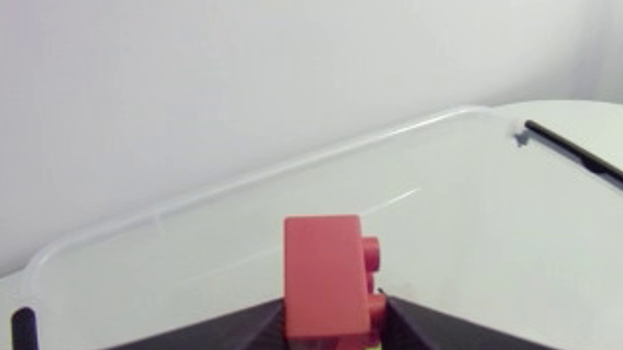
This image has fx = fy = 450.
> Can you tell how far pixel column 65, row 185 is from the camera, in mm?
420 millimetres.
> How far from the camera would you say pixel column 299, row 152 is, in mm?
557 millimetres.
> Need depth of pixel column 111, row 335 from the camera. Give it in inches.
7.5 inches.
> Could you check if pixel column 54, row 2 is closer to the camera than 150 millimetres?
No.
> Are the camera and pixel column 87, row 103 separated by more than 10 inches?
Yes.
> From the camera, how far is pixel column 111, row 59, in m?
0.390 metres.
